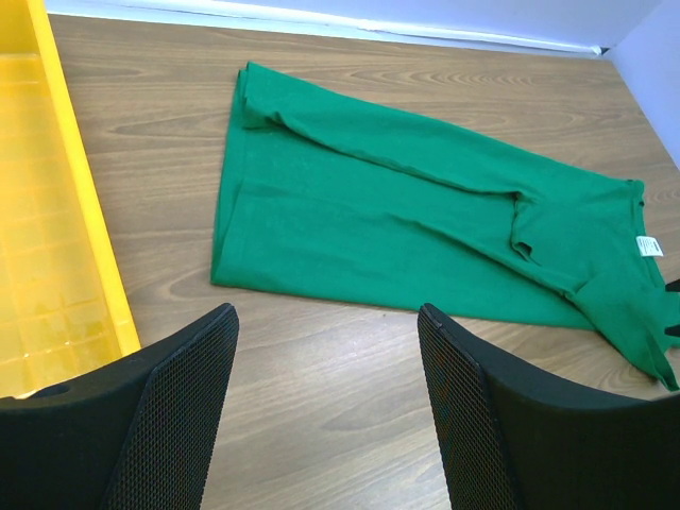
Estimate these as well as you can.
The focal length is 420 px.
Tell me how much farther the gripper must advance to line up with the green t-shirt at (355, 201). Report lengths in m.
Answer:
About 0.252 meters
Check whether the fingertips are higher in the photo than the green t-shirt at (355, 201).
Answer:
No
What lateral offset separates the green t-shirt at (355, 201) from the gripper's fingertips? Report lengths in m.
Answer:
Right by 0.020 meters
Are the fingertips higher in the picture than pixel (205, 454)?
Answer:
Yes
